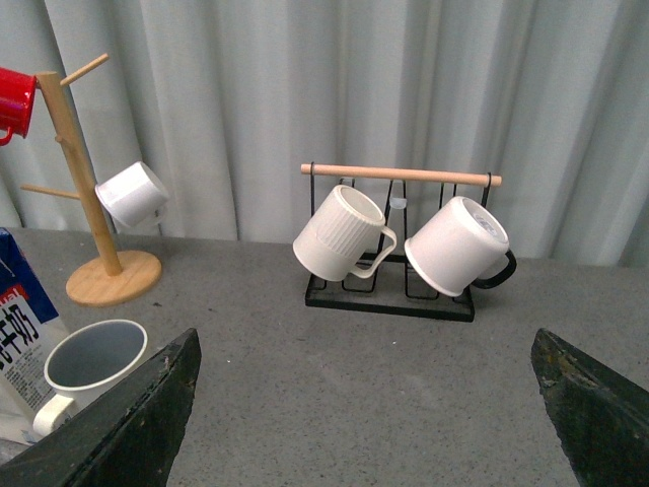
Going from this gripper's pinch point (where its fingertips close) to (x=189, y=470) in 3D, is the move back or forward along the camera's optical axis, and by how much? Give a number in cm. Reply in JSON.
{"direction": "forward", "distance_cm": 25.4}

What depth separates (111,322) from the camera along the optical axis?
14.72 inches

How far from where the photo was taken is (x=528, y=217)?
642 mm

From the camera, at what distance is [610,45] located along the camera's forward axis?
0.506 m

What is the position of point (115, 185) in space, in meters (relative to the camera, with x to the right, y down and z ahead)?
(-0.274, -0.082, 0.523)

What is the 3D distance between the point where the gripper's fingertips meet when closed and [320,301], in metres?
0.447

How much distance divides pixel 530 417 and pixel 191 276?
47.5cm

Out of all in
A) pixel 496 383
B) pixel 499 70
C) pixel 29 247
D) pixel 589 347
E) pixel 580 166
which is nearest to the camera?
pixel 496 383

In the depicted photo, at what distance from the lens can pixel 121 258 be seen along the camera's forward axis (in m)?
0.631

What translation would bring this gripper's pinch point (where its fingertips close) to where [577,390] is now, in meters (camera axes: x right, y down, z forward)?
(0.044, 0.007, -0.018)

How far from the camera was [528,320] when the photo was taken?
526mm

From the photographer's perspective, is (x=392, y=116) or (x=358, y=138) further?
(x=358, y=138)

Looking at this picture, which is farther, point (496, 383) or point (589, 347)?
point (589, 347)

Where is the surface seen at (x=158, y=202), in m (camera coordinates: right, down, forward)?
(-0.226, -0.062, 0.547)

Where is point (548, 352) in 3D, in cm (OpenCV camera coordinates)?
(5.2, 2.4, 9.3)

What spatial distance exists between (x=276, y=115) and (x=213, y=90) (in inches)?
3.75

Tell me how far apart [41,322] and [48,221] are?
0.482 metres

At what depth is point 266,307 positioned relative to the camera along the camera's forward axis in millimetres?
546

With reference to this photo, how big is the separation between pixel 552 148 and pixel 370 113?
26.9 cm

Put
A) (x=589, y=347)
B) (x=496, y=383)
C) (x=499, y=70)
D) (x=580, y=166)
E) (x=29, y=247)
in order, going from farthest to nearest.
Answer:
(x=29, y=247) → (x=580, y=166) → (x=499, y=70) → (x=589, y=347) → (x=496, y=383)

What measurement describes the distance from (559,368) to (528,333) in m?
0.469

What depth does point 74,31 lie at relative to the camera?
1.740 feet

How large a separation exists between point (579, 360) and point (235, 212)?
0.651 metres

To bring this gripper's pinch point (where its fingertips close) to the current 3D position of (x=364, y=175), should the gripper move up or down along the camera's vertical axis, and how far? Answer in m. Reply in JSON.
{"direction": "up", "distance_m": 0.115}

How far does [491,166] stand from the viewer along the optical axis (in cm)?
62.5

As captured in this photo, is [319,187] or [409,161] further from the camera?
[409,161]

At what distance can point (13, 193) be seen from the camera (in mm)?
718
